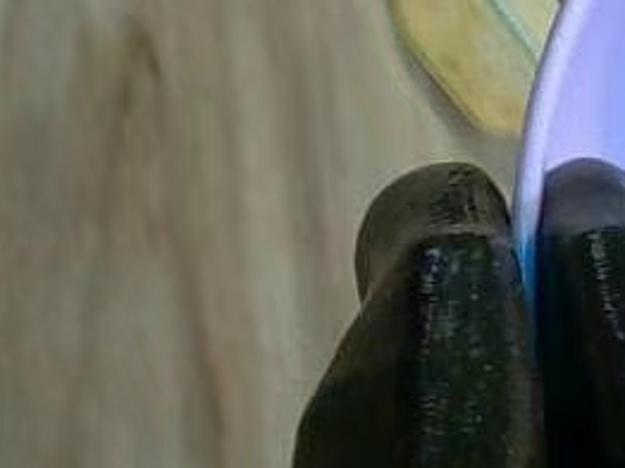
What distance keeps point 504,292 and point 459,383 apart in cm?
1.0

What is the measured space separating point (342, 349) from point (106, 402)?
0.438 ft

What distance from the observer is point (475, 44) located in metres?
0.362

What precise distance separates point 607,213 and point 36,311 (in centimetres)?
13.7

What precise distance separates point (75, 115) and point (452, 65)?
0.192m

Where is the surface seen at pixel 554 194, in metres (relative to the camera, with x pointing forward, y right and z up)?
(0.084, 0.021, 0.004)

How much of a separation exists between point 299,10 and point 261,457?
0.153 m

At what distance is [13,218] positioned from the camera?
19.3 cm

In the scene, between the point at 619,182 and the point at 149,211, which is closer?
the point at 619,182

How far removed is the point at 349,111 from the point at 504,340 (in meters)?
0.254

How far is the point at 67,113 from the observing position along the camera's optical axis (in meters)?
0.215

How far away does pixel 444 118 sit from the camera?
37.1 centimetres

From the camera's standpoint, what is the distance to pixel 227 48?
0.894 ft

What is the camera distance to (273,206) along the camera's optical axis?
10.28 inches

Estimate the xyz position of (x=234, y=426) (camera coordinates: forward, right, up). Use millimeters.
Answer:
(219, -17, -42)

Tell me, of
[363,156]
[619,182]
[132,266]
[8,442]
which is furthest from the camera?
[363,156]

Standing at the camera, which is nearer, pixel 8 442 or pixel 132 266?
pixel 8 442

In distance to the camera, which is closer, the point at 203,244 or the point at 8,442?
the point at 8,442

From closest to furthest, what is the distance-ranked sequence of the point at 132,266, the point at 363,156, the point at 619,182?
the point at 619,182 → the point at 132,266 → the point at 363,156

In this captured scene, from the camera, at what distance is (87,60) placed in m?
0.226

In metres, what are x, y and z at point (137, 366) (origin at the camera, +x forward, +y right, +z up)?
(0.203, -0.035, -0.027)

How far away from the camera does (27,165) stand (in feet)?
0.657

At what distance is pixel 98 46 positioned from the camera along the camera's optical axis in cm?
23.0
